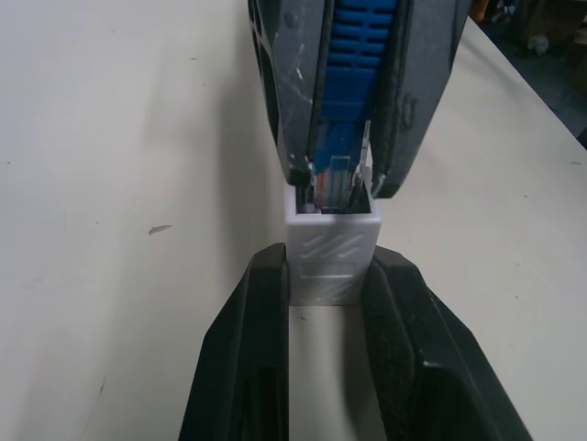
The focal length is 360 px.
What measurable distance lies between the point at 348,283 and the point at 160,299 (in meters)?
0.052

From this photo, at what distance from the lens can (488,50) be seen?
215 mm

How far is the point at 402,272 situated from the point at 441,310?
1.2 centimetres

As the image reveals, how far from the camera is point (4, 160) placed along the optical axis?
0.434ft

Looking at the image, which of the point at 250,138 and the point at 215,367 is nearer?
the point at 215,367

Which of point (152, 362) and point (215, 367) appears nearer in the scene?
point (215, 367)

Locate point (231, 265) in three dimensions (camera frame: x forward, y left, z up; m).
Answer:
(0.107, 0.018, -0.013)

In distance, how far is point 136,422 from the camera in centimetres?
8.2

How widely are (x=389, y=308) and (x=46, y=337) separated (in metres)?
0.087

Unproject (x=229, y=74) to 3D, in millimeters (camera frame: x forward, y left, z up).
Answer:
(179, 32, 73)

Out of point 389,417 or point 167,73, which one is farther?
point 167,73

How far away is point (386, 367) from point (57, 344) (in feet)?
0.269

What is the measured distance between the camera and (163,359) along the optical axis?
9.0 cm

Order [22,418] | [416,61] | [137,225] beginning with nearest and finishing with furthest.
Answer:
[416,61] < [22,418] < [137,225]

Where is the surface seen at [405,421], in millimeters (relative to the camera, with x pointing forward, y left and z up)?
(63, -20, -35)

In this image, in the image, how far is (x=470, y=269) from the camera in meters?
0.109

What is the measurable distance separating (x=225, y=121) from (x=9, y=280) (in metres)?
0.095

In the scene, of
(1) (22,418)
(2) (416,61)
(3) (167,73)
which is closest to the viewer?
(2) (416,61)

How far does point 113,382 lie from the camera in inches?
3.42

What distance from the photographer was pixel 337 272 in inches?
3.42

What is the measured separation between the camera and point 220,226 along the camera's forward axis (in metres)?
0.117

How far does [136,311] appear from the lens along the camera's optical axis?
98mm

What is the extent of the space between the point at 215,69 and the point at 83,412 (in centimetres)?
15.7
